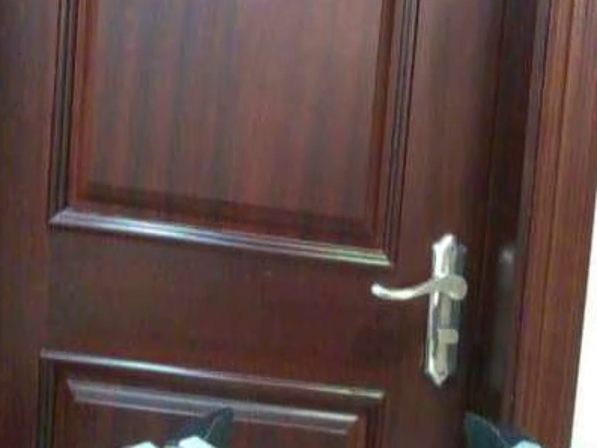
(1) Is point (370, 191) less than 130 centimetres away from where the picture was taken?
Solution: Yes
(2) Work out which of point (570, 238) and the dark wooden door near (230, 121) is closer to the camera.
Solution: Point (570, 238)
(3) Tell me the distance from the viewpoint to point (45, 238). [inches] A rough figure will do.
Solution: 25 inches
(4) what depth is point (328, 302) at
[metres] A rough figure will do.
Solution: 0.63 metres
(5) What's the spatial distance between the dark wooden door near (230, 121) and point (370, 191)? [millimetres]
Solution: 191 millimetres
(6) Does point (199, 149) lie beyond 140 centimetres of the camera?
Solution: No
